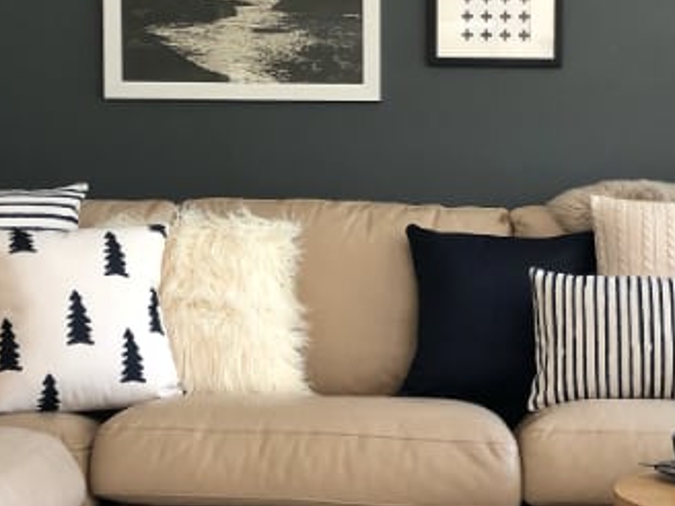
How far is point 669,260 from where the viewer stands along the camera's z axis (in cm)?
293

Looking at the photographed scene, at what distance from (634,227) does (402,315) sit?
56 cm

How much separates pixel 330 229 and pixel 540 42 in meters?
0.82

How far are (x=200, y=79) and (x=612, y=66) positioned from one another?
1.08 meters

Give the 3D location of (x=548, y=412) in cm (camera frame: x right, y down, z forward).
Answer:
(41, 31, 264)

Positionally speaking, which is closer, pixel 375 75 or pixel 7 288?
pixel 7 288

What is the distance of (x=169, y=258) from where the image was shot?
306 centimetres

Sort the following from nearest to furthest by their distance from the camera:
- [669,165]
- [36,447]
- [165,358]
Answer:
[36,447]
[165,358]
[669,165]

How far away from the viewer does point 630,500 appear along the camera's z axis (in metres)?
2.00

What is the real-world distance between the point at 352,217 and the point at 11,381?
2.95 feet

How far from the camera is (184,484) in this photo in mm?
2557

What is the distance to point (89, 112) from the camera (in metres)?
3.68

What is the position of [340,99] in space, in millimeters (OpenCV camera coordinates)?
(11, -402, 3613)

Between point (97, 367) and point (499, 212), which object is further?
point (499, 212)

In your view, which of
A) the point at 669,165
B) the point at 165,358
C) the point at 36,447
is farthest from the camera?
the point at 669,165

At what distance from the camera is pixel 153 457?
2.56m

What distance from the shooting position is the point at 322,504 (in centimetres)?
254

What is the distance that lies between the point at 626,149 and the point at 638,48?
0.88 feet

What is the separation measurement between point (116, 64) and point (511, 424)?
150 cm

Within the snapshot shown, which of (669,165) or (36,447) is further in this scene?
(669,165)

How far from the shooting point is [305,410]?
264 centimetres

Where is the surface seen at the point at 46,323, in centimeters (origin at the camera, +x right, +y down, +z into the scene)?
(-56, 14, 273)

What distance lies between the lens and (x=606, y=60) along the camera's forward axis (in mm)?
3543
